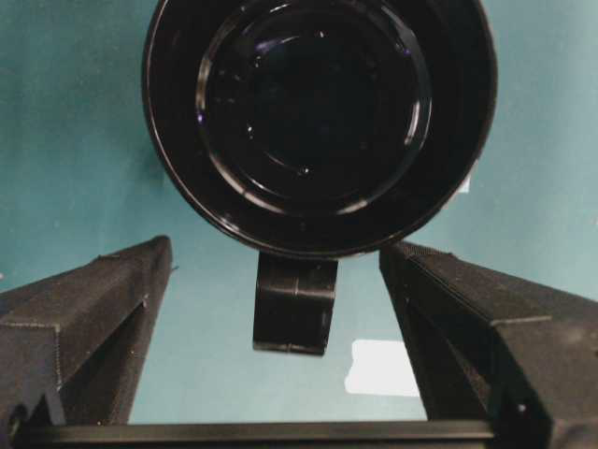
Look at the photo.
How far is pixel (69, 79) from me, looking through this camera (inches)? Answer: roughly 7.2 inches
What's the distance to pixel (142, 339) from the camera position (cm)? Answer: roughly 13.2 centimeters
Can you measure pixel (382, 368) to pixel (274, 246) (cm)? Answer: roughly 8.7 centimeters
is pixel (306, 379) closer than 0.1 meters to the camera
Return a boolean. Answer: false
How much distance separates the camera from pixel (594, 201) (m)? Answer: roughly 0.182 meters
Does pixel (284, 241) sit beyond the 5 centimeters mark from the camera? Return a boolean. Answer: true
